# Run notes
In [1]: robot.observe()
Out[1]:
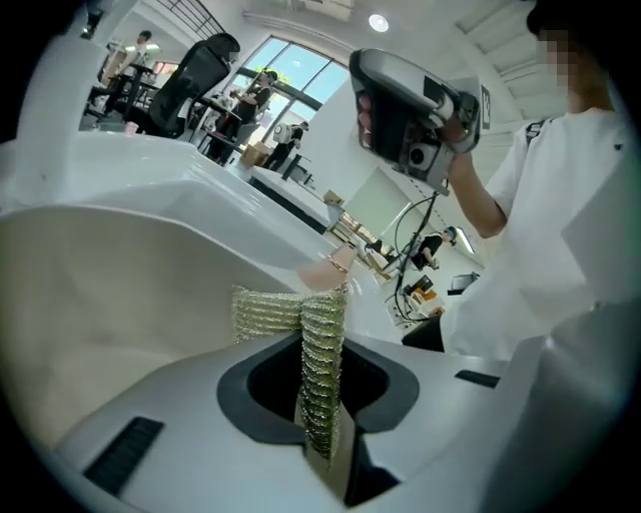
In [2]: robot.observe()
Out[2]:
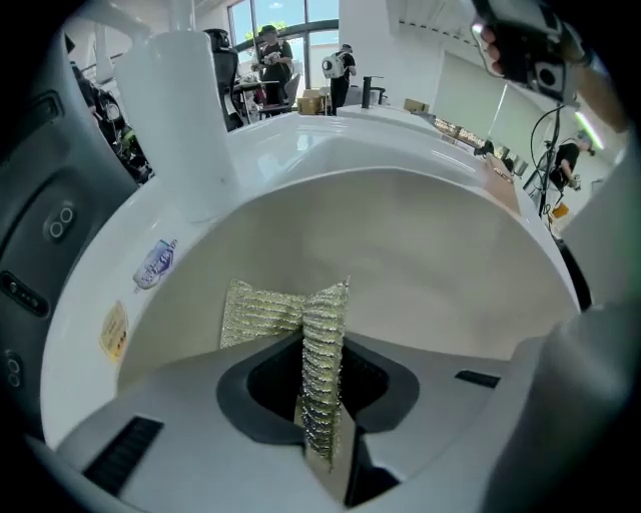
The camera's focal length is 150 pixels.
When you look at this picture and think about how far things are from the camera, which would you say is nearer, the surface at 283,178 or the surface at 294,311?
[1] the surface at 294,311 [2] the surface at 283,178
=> [1]
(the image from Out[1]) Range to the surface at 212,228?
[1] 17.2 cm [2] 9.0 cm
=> [1]
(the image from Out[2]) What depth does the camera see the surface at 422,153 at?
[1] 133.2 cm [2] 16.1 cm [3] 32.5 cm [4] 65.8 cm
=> [2]
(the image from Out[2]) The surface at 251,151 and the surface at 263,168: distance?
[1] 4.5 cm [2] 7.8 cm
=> [1]
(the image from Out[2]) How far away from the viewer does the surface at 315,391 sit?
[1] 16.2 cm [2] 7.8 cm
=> [2]
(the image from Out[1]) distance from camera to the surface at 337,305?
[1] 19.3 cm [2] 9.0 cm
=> [2]
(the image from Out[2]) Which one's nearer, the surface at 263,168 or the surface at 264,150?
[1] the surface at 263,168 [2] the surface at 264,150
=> [1]
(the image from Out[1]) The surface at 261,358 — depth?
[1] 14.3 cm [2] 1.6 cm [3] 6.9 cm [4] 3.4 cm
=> [3]
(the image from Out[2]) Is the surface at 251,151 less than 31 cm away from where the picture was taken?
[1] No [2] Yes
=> [2]
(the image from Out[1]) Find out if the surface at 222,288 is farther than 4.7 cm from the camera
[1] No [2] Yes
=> [2]
